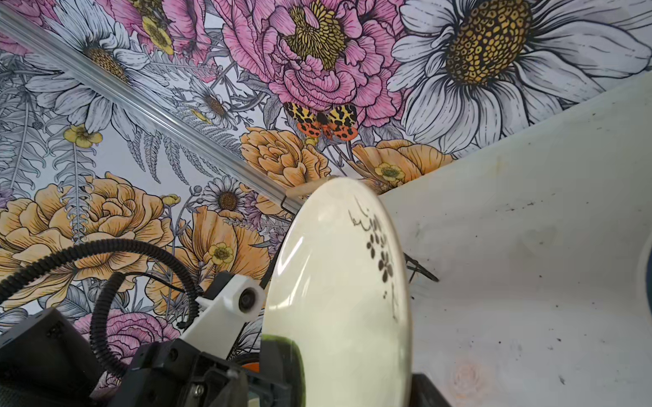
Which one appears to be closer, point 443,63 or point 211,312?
point 211,312

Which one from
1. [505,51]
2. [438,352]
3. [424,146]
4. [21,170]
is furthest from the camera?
[21,170]

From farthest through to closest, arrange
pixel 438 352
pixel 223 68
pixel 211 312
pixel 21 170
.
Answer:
pixel 21 170
pixel 223 68
pixel 438 352
pixel 211 312

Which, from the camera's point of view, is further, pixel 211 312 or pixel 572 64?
pixel 572 64

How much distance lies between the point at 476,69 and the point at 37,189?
887mm

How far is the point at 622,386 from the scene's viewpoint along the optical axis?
7.31 inches

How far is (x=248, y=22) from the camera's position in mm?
464

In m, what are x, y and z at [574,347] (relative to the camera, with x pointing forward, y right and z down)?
(0.220, 0.204, 0.110)

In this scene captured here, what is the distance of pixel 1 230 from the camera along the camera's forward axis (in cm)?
59.2

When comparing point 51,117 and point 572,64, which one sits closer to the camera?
point 572,64

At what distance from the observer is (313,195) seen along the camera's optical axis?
18.0cm

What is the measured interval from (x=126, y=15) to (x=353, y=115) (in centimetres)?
46.4

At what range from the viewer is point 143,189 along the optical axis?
72.8 cm

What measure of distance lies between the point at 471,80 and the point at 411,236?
9.25 inches

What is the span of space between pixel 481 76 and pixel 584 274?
0.253 meters

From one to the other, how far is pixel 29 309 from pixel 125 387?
655 millimetres

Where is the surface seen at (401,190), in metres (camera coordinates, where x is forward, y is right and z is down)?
(0.605, 0.160, -0.021)

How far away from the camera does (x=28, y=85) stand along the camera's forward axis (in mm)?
682

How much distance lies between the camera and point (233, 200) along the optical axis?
822 millimetres

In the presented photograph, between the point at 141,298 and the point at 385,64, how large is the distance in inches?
27.99

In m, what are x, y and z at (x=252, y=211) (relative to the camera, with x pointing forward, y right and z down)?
(0.838, -0.221, 0.028)

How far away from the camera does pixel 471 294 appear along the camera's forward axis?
1.071 ft

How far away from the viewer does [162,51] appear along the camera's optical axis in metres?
0.599
